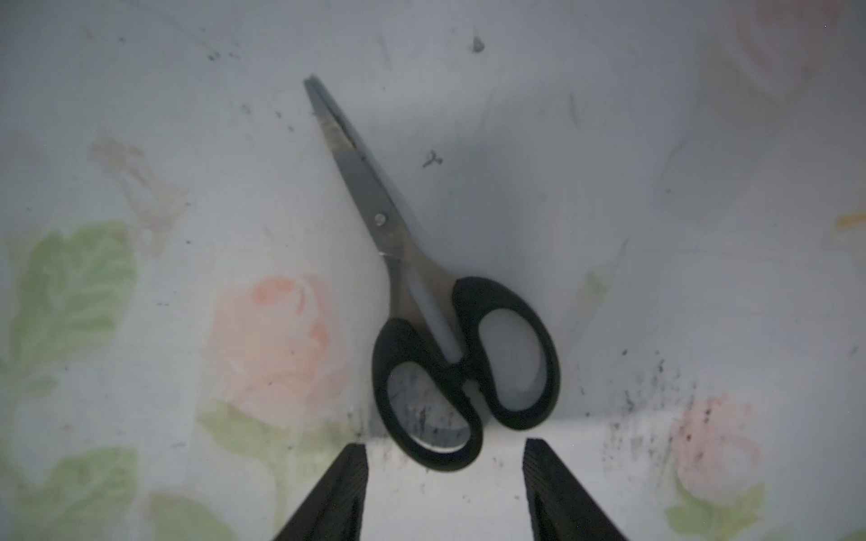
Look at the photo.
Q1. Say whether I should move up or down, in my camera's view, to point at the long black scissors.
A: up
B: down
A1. A

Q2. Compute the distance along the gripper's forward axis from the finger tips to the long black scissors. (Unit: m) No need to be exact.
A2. 0.02 metres

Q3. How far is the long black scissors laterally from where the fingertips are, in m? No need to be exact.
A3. 0.01 metres to the right

